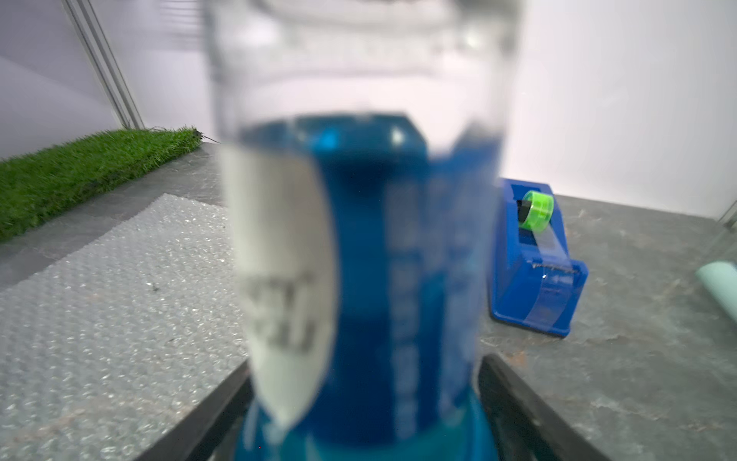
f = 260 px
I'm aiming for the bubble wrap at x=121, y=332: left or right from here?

left

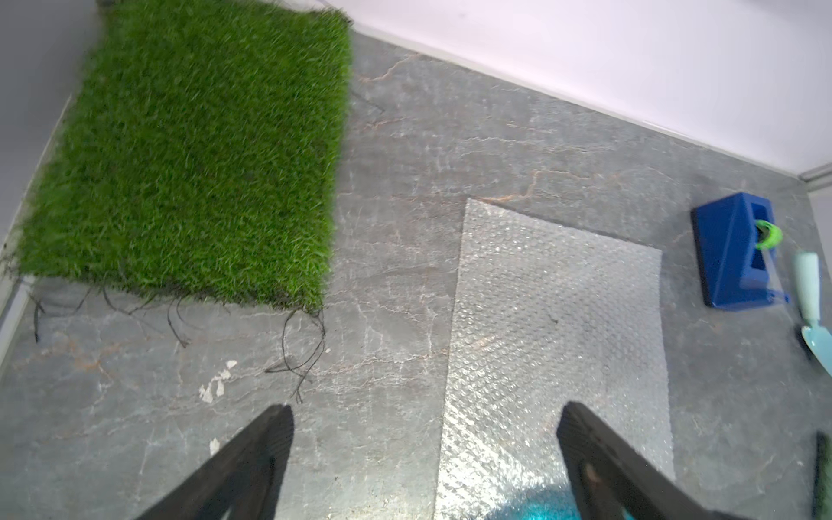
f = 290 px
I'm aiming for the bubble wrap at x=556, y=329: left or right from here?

right

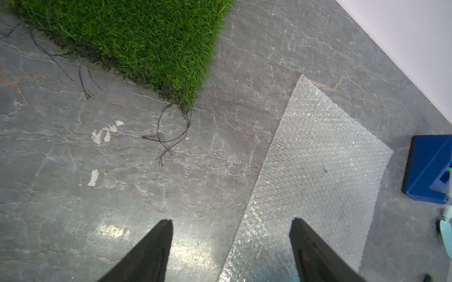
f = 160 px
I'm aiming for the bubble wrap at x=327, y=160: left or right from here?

right

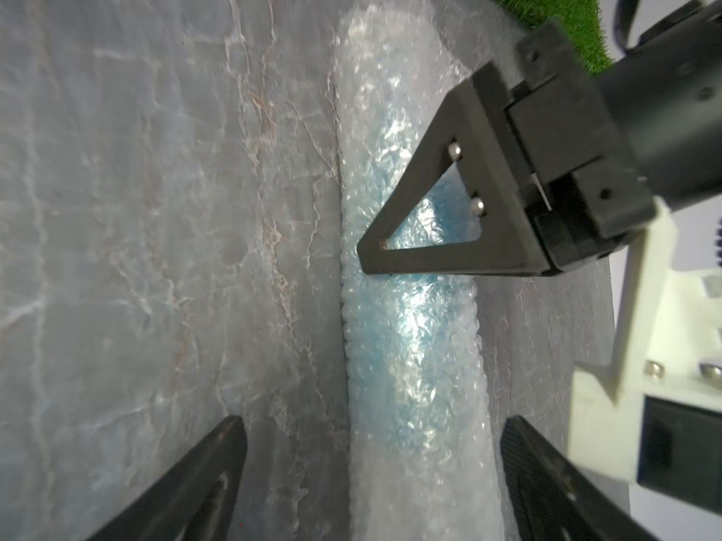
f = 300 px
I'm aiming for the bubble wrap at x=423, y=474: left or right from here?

right

